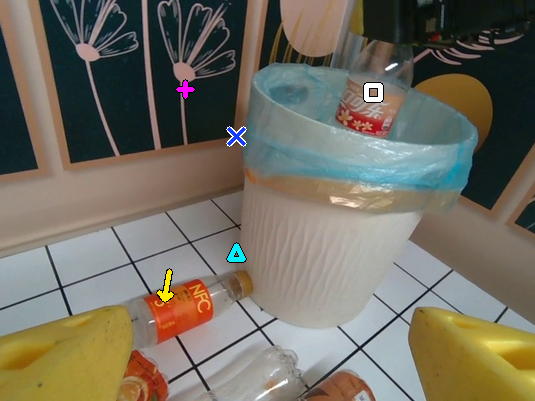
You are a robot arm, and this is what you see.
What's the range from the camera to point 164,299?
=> 39.5 centimetres
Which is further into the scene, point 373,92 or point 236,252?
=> Point 236,252
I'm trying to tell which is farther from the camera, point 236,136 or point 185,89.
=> Point 236,136
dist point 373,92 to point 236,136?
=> 41.7 centimetres
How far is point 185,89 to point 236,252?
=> 29.6 centimetres
